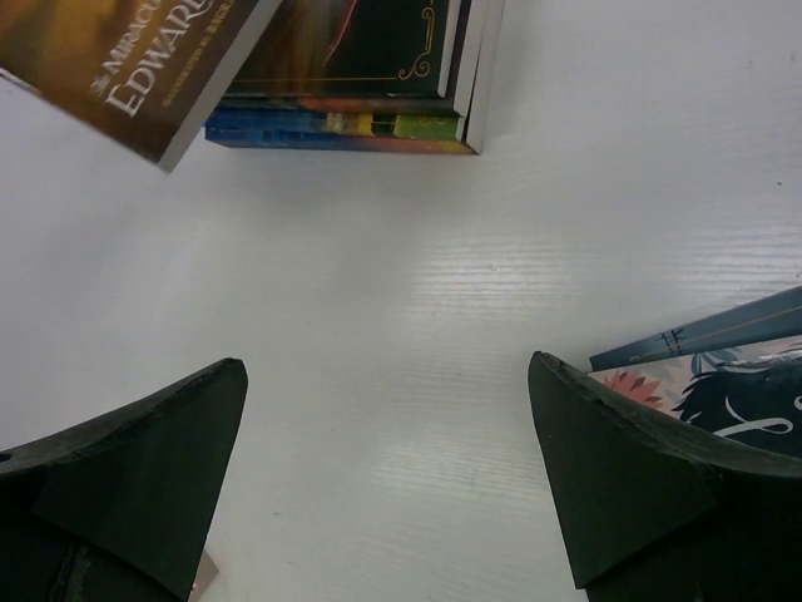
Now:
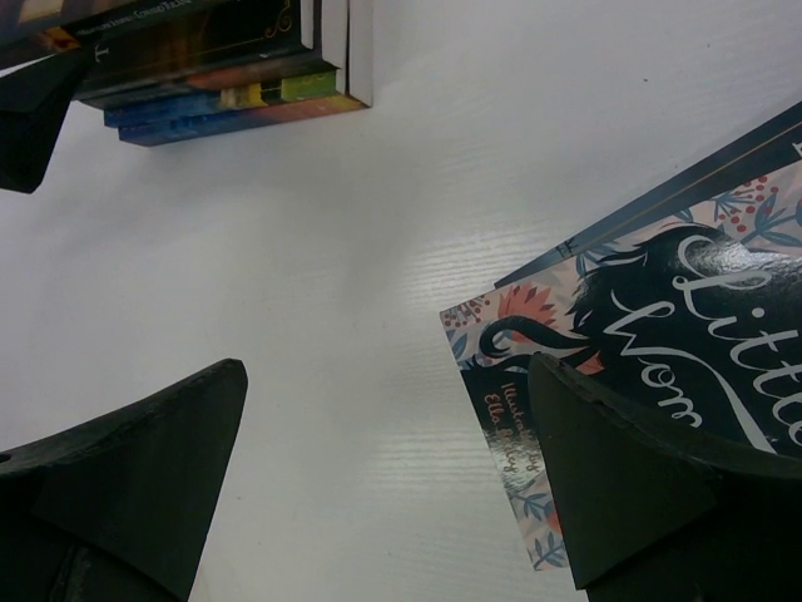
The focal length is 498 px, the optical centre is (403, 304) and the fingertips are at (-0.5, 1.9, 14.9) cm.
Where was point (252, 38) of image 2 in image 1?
[382, 76]
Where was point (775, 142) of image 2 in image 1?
out of view
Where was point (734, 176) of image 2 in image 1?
out of view
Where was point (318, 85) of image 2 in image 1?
[436, 129]
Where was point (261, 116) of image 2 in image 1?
[362, 143]
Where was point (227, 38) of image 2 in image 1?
[353, 70]
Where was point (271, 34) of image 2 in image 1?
[405, 76]
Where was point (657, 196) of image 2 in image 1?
[780, 304]
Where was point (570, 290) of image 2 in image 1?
[681, 387]
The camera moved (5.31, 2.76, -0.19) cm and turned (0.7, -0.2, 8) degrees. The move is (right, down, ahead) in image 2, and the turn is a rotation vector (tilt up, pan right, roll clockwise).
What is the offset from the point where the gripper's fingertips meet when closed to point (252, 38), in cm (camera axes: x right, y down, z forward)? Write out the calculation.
In image 1: (382, 76)
Lens distortion: small
Without the rotation = (382, 76) rotated by (-0.7, 0.2, -8) degrees = (353, 88)
Shift in x = 353 − 252 = 101 px
Pixels from centre = 353 − 403 = -50 px
Depth = (focal length × move right − pixels from centre × move ahead) ÷ shift = (498 × 5.31 − (-50) × (-0.19)) ÷ 101 = (2644.38 − 9.5) ÷ 101 = 2634.88 ÷ 101 = 26.1 cm
Right of the camera ≈ -8.0 cm
Down from the camera ≈ -14.2 cm
From the fingertips = (right, down, depth) − fingertips = (-8.0, -14.2, 26.1) − (-0.5, 1.9, 14.9) = (-7.5, -16.1, 11.2) cm
Between the fingers? no
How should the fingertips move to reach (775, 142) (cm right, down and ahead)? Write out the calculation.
In image 1: out of view, so can't triangulate
Estimated depth ≈ 19.5 cm
Right of the camera ≈ 14.8 cm
Down from the camera ≈ -6.5 cm
From the fingertips = (right, down, depth) − fingertips = (14.8, -6.5, 19.5) − (-0.5, 1.9, 14.9) = (15.3, -8.4, 4.6) cm
Between the fingers? no
